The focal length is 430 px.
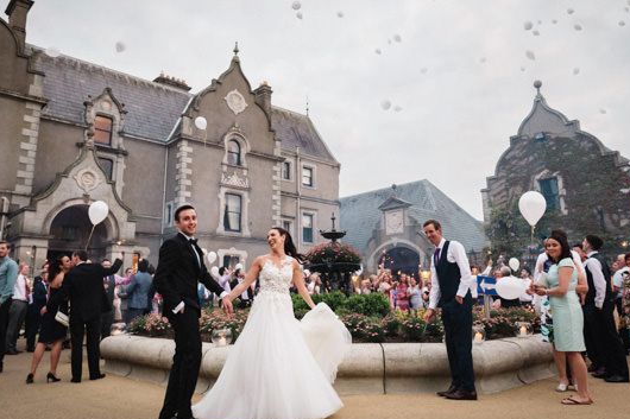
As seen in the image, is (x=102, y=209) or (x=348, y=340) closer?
(x=348, y=340)

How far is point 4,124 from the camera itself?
60.5 ft

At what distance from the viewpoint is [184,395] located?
4364 mm

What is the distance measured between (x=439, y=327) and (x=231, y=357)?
12.2 feet

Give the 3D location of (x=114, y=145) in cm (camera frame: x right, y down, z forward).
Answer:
(-1076, -346, 2290)

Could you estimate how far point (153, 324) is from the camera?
825 cm

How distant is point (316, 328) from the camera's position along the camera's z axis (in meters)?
5.45

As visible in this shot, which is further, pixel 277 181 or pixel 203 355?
pixel 277 181

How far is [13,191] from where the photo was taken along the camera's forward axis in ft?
59.8

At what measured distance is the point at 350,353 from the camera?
6.14m

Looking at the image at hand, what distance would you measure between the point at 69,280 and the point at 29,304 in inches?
263

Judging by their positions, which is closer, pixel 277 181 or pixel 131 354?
pixel 131 354

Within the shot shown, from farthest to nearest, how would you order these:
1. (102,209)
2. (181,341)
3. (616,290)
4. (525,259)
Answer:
(525,259), (102,209), (616,290), (181,341)

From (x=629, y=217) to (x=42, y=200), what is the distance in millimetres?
30597

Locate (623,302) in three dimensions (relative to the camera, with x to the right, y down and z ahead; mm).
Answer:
(6477, 1941, 9215)

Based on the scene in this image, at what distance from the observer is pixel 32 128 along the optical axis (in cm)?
1913

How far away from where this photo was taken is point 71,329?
7.14 m

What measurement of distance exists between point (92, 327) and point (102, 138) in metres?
18.1

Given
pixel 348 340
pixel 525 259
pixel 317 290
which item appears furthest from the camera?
pixel 525 259

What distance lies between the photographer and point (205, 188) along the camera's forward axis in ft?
80.4

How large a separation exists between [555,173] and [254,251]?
20.4 metres

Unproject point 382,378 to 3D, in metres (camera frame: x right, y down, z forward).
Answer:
(0.94, 2.36, 6.12)

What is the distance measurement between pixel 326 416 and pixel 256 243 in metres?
21.8
